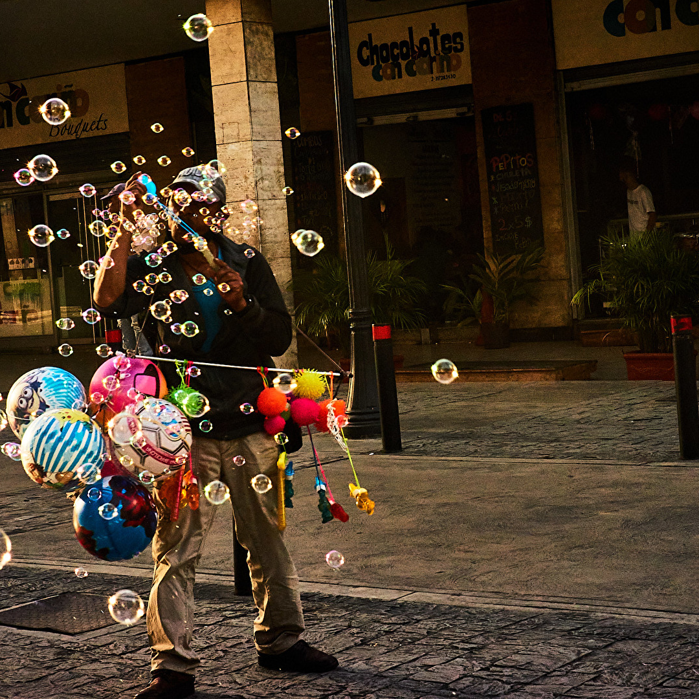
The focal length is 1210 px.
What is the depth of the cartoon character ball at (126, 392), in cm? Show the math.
Endpoints: (89, 410), (163, 375)
Real span ≈ 31.1 cm
Span in pixels = sqrt((163 - 89)^2 + (410 - 375)^2) = 82 px
Distance from the camera = focal length * real span / span in pixels = 1210 * 31.1 / 82 = 458.9 cm
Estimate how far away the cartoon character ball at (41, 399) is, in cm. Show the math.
Endpoints: (7, 420), (83, 385)
Real span ≈ 33.7 cm
Span in pixels = sqrt((83 - 7)^2 + (420 - 385)^2) = 84 px
Distance from the camera = focal length * real span / span in pixels = 1210 * 33.7 / 84 = 485.4 cm
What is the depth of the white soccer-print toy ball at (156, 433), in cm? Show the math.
Endpoints: (154, 397), (154, 477)
Real span ≈ 29.0 cm
Span in pixels = 477 - 397 = 80 px
Distance from the camera = focal length * real span / span in pixels = 1210 * 29.0 / 80 = 438.6 cm
